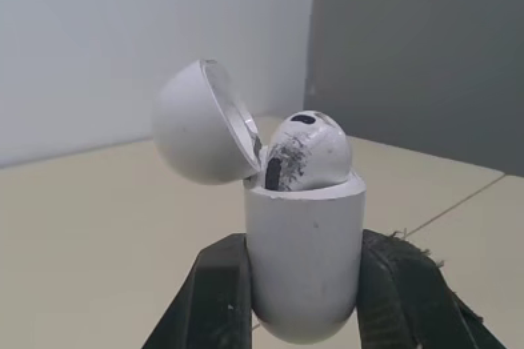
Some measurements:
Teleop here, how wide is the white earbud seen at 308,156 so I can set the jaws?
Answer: 1.3 centimetres
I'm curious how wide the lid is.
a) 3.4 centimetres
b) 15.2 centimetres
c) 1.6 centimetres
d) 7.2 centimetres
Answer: c)
